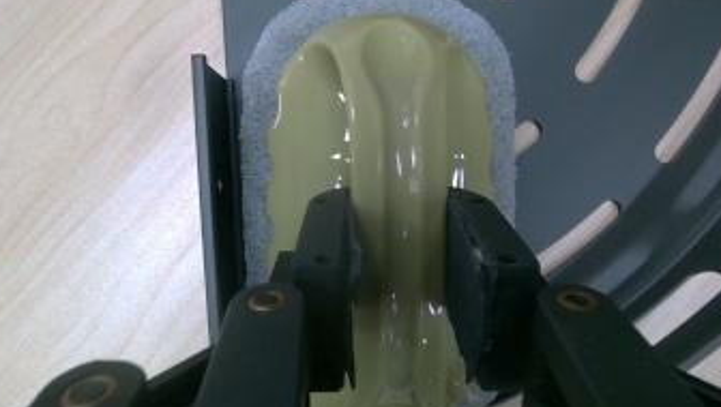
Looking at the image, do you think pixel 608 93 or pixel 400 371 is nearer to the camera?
pixel 400 371

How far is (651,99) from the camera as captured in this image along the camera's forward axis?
0.162 metres

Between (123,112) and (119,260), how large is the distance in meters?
0.049

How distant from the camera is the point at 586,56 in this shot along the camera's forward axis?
159mm

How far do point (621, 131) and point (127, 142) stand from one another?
167 mm

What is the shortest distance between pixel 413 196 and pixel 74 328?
0.432 feet

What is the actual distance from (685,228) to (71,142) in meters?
0.211

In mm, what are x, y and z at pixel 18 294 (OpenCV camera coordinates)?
(-114, 31, 153)

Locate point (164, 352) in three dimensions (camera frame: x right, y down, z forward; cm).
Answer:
(-6.7, 5.1, 15.9)

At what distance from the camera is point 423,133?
9.3 centimetres

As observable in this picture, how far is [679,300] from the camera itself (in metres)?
0.170

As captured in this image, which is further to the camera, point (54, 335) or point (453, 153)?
point (54, 335)

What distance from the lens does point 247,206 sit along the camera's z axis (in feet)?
0.456

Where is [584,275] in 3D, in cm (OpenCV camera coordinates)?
(7.9, 2.5, 16.6)

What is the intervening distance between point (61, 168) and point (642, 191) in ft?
0.649

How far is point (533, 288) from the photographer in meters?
0.076

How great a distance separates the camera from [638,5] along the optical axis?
0.519ft

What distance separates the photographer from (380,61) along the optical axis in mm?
92

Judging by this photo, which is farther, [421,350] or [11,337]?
[11,337]

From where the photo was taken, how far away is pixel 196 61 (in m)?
0.113

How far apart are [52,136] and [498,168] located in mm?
139

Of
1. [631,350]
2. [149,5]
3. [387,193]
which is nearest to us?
[631,350]

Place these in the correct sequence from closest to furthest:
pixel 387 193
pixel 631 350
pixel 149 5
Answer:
pixel 631 350 < pixel 387 193 < pixel 149 5
